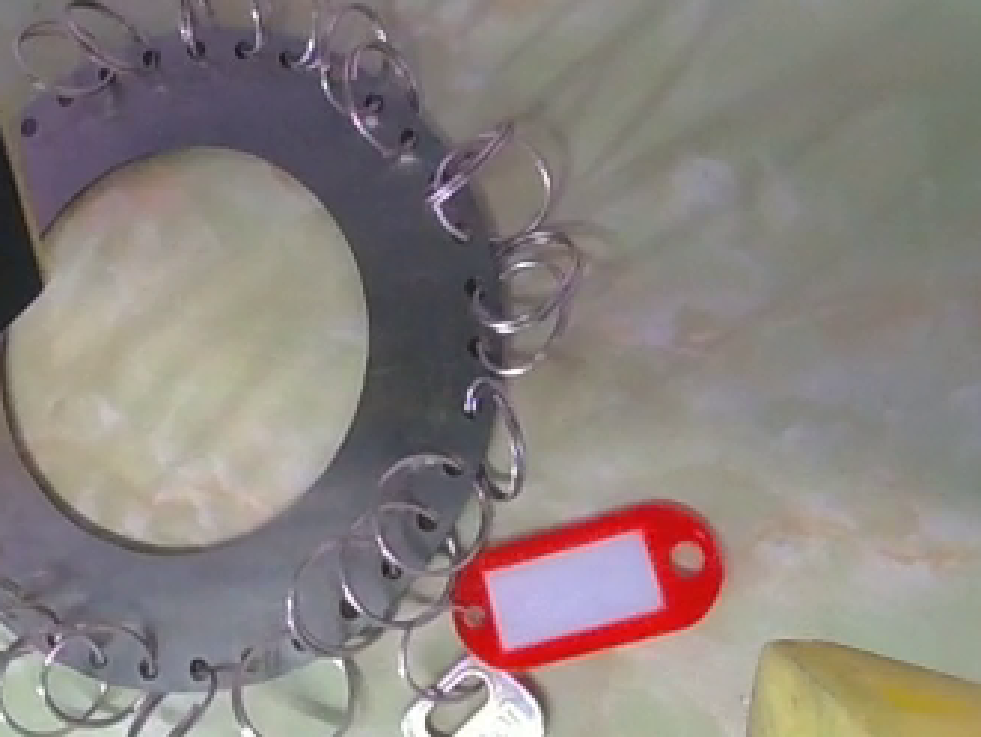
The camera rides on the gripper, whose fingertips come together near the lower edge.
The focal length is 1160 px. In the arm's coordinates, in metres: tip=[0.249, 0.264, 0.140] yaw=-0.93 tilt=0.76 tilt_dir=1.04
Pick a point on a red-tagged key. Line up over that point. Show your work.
Red-tagged key: pixel (631, 575)
Where the gripper would land: (597, 619)
Gap right in the picture ≈ 0.007 m
Gap up in the picture ≈ 0.007 m
Picture right, in the arm's axes = (cos(yaw), sin(yaw)) = (cos(-0.93), sin(-0.93)) = (0.598, -0.802)
Picture up, in the arm's axes = (-sin(yaw), cos(yaw)) = (0.802, 0.598)
Move = gap right * picture right + gap up * picture up = 0.007 * (0.598, -0.802) + 0.007 * (0.802, 0.598) = (0.010, -0.001) m
Target = tip + move = (0.249, 0.264) + (0.010, -0.001) = (0.259, 0.263) m
Distance to move = sqrt(0.010^2 + (-0.001)^2) = 0.010 m
Lined up to begin with (within 0.02 m)? 0.010 < 0.02, so yes
